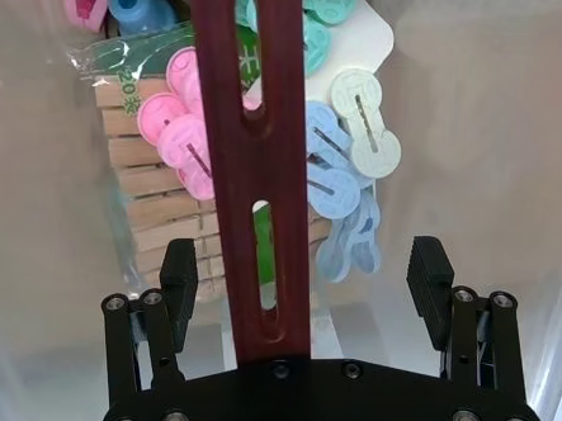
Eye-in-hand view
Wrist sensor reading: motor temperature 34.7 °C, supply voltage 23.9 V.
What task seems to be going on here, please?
Possibly grasping the slotted bar
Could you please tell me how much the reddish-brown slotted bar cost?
Can't tell from the photo
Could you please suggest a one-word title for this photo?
Gripper
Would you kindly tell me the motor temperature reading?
34.7 °C
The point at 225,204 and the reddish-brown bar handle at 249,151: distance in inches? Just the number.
0.5
